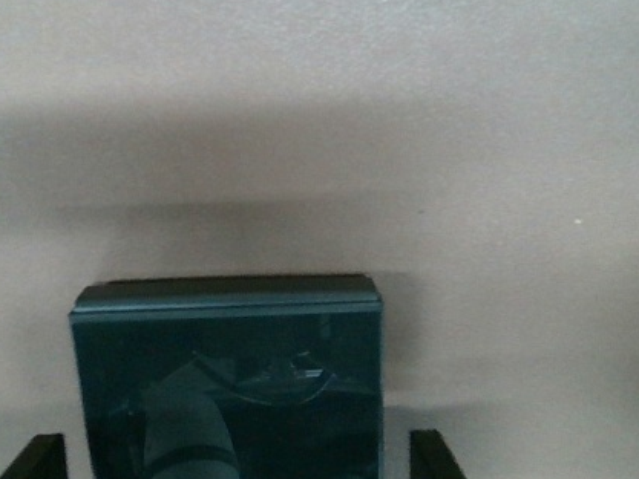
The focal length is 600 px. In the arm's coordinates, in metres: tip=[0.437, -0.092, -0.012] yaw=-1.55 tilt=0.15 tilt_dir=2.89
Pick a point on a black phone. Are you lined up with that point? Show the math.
Black phone: pixel (230, 429)
Spot straight below the gripper: (238, 444)
Error right in the picture ≈ 0.000 m
Error up in the picture ≈ 0.021 m
Picture right, in the arm's axes = (cos(yaw), sin(yaw)) = (cos(-1.55), sin(-1.55)) = (0.021, -1.000)
Picture up, in the arm's axes = (-sin(yaw), cos(yaw)) = (1.000, 0.021)
Move = error right × picture right + error up × picture up = 0.000 × (0.021, -1.000) + 0.021 × (1.000, 0.021) = (0.021, 0.000) m
New position = tip + move = (0.437, -0.092) + (0.021, 0.000) = (0.458, -0.092) m
Length of the move = √(0.021² + 0.000²) = 0.021 m
Lined up (within 0.02 m)? 0.021 ≥ 0.02, so no
